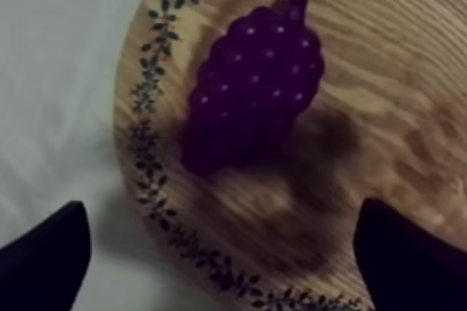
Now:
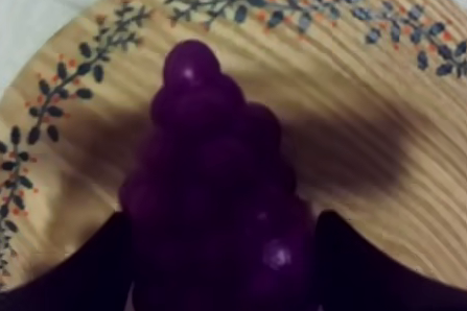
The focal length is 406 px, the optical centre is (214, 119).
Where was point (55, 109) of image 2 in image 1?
out of view
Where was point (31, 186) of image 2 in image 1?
[177, 37]
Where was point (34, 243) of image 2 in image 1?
[179, 80]
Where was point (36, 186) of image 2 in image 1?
[181, 37]
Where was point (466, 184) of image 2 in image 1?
[460, 15]
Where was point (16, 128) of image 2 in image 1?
out of view
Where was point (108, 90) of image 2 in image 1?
out of view
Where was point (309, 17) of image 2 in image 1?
out of view
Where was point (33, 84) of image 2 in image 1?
out of view
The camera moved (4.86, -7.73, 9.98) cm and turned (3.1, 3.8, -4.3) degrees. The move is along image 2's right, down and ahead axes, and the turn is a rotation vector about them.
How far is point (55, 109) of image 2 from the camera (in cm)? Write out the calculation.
Same point in image 1: out of view, so can't triangulate
Depth by eye: about 17.6 cm
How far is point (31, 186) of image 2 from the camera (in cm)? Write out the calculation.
Same point in image 1: (177, 37)
Lens distortion: too large to triangulate
Depth by eye: about 18.0 cm
